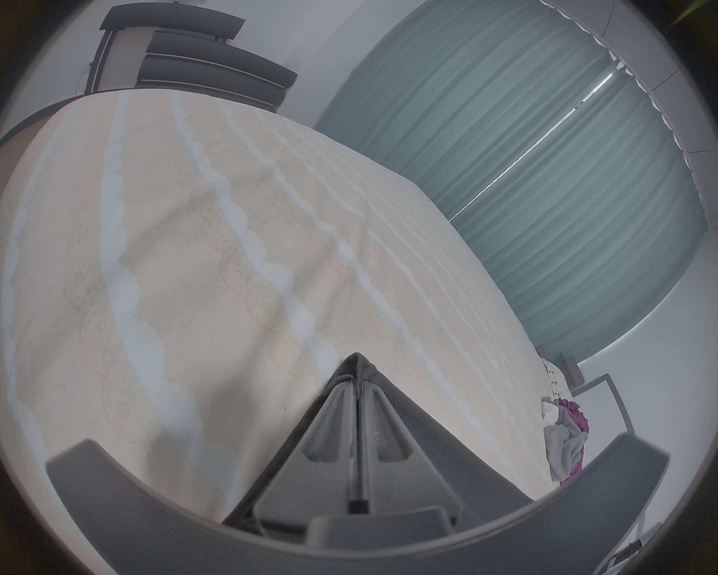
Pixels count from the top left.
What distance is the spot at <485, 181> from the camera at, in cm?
Its depth is about 110.8 cm.
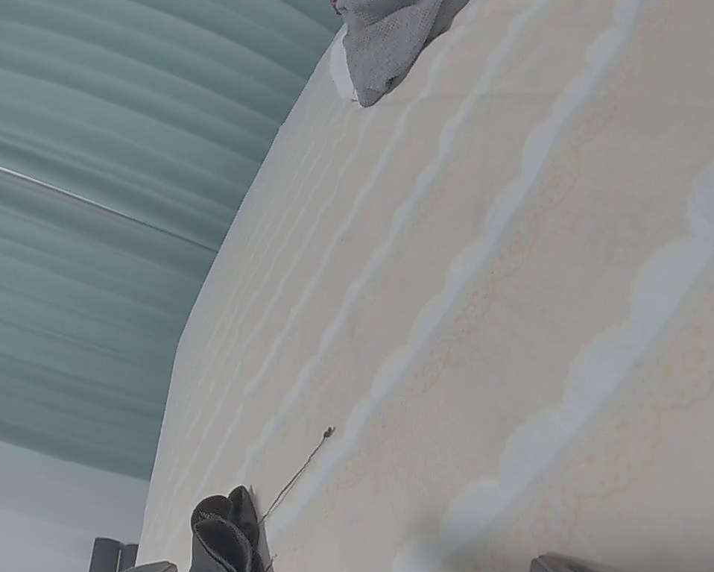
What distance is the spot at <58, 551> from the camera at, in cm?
Its depth is about 154.7 cm.
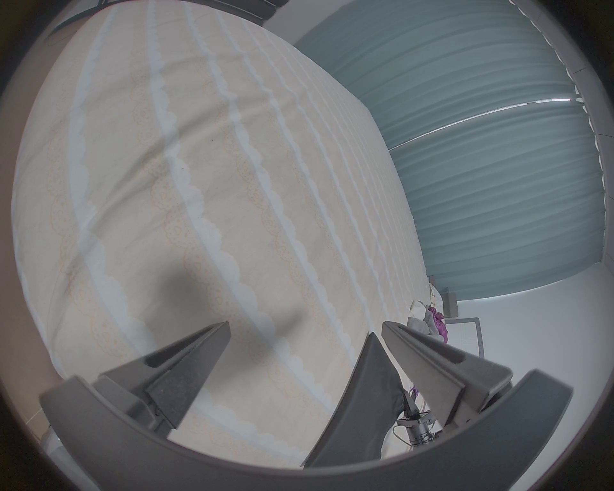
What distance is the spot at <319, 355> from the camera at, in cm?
Its depth is about 16.7 cm.
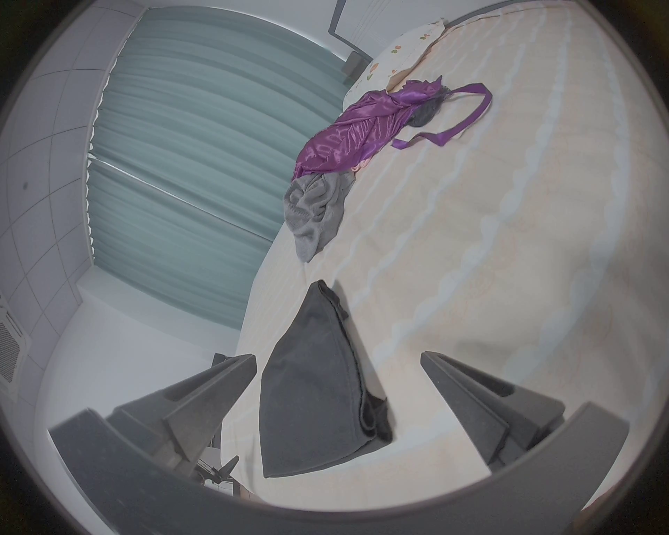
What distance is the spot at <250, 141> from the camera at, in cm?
Its depth is about 117.8 cm.
